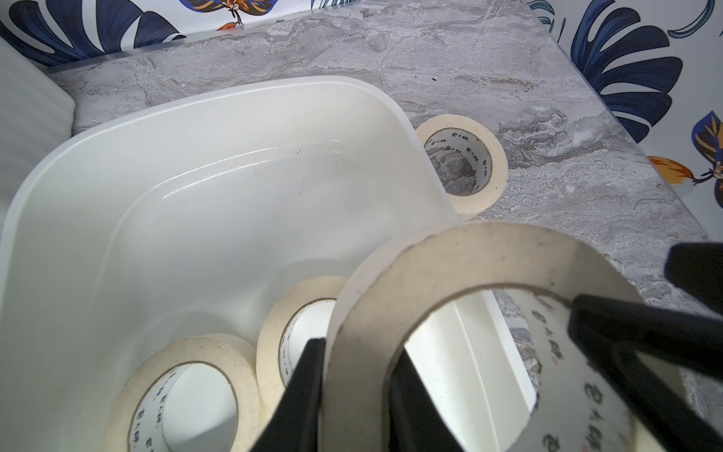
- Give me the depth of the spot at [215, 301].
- Around 25.5 centimeters.
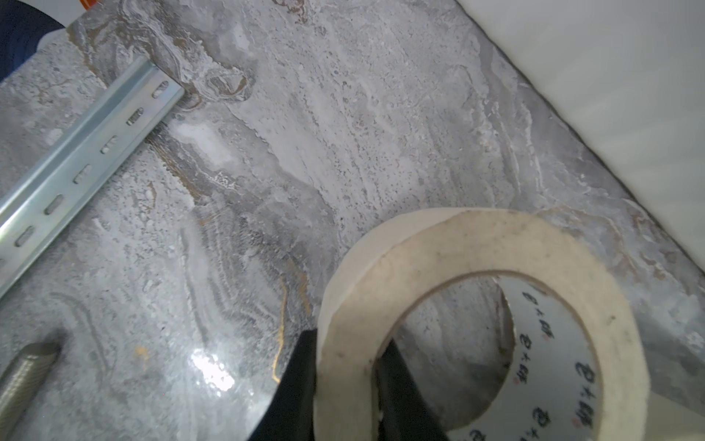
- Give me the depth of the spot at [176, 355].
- Around 12.3 centimeters.
